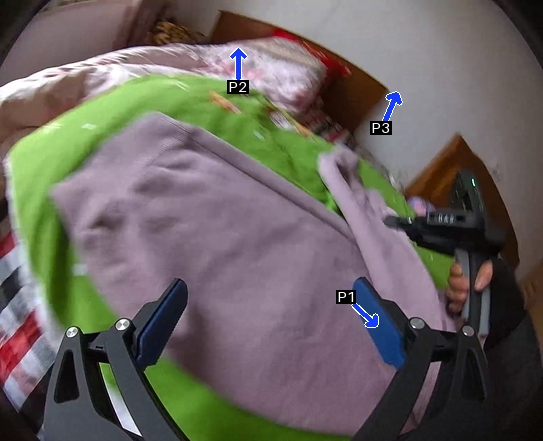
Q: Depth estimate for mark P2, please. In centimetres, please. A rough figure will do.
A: About 90 cm.
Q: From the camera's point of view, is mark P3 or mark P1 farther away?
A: Mark P3 is further.
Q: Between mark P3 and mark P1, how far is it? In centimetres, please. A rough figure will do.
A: My estimate is 161 cm.
